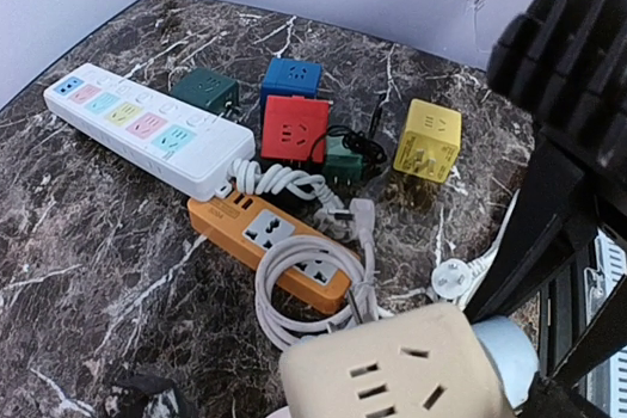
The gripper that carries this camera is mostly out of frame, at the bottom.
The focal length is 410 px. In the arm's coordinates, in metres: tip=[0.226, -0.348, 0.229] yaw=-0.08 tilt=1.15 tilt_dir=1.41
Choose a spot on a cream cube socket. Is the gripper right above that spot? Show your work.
Cream cube socket: at (397, 398)
Where the gripper would land: (363, 410)
Error right in the image ~ 0.007 m
Error up in the image ~ 0.003 m
Image right, in the arm's axes = (cos(yaw), sin(yaw)) = (cos(-0.08), sin(-0.08)) = (0.997, -0.080)
Image up, in the arm's axes = (-sin(yaw), cos(yaw)) = (0.080, 0.997)
Move = error right * image right + error up * image up = 0.007 * (0.997, -0.080) + 0.003 * (0.080, 0.997) = (0.007, 0.002) m
Target = tip + move = (0.226, -0.348) + (0.007, 0.002) = (0.233, -0.346) m
Distance to move = sqrt(0.007**2 + 0.002**2) = 0.007 m
Lined up (within 0.02 m)? 0.007 < 0.02, so yes
